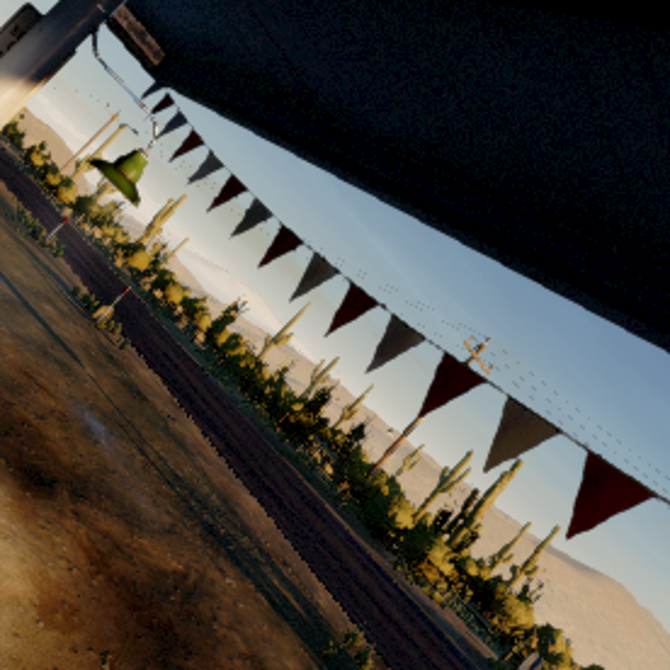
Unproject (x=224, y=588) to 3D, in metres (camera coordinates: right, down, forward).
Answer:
(-1.36, 2.87, 9.56)

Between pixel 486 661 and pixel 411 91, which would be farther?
pixel 486 661

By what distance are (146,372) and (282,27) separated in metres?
14.0

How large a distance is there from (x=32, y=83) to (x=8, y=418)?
479 centimetres

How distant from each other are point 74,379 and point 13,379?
2.38 metres

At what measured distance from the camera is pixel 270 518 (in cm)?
1544

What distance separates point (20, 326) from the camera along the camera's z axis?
1216 cm

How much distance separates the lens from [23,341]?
1156 cm

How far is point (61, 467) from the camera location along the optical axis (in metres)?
8.50

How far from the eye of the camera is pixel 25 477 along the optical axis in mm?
7402

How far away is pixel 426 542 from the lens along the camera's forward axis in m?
26.6

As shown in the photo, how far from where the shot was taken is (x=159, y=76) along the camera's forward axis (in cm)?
842

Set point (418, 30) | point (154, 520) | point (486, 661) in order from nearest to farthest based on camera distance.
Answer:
point (418, 30), point (154, 520), point (486, 661)

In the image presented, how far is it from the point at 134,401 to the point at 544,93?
1192cm

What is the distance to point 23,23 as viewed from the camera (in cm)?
458

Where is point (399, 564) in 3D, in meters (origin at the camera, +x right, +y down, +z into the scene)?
(1.77, 6.85, 26.02)

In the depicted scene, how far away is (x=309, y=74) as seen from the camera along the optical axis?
18.6 feet

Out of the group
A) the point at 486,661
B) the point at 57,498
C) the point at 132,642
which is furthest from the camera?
the point at 486,661

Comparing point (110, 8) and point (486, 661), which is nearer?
point (110, 8)

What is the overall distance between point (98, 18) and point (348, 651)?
971cm

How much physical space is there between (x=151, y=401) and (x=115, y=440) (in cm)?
461

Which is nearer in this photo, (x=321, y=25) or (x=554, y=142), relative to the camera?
(x=554, y=142)

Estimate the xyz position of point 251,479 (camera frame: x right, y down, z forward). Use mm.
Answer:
(-1891, 2947, 17121)
